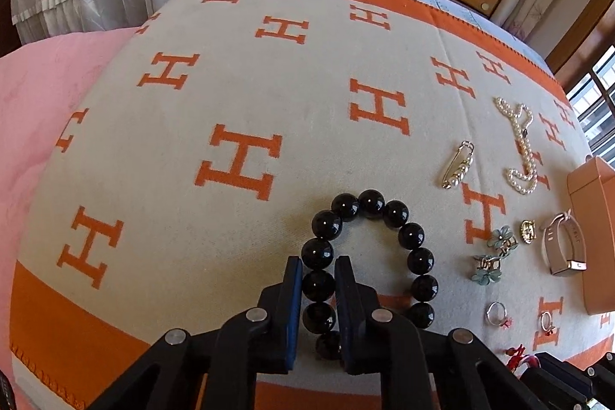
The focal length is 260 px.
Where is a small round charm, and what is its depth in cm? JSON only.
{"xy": [316, 253], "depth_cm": 12.2}
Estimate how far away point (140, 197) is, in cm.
13.5
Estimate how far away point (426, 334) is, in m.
0.073
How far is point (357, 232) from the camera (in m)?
0.145
